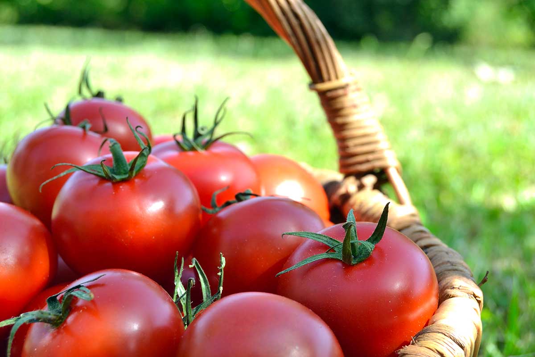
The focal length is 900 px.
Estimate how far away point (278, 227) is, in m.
0.418
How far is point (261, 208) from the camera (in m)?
0.426
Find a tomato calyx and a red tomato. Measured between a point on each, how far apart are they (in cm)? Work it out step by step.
Tomato calyx: pixel (348, 244), depth ≈ 36.9 cm
Red tomato: pixel (126, 219), depth ≈ 39.7 cm
Difference across the image ≈ 9.6 cm
Depth difference = 39.7 − 36.9 = 2.8 cm
Distance = √(difference across the image² + depth difference²) = √(9.6² + 2.8²) = 10.0 cm
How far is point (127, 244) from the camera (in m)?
0.401
